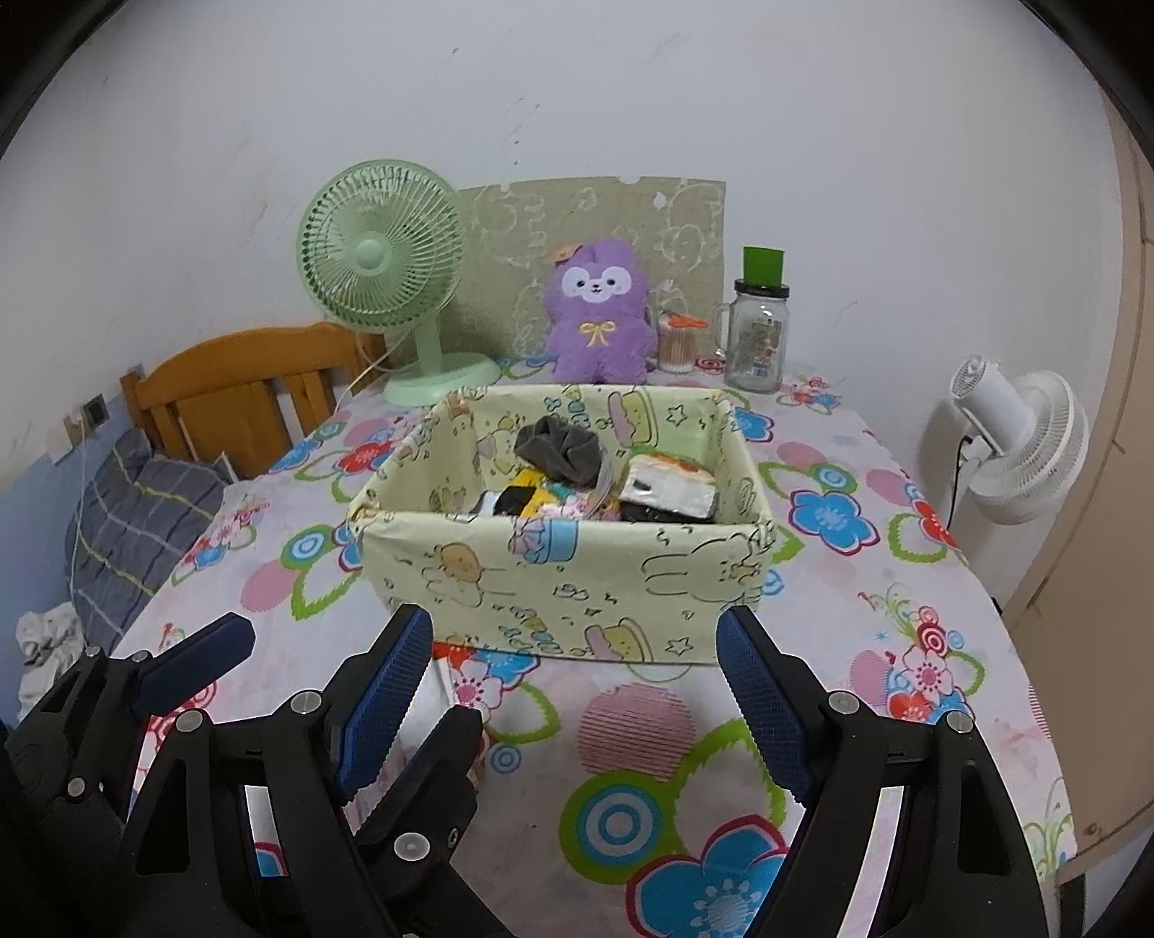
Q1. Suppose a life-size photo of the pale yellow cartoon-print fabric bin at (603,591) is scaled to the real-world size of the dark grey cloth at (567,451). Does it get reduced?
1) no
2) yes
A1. 2)

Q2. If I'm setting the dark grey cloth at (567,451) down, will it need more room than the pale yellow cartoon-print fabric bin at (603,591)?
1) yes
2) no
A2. 2)

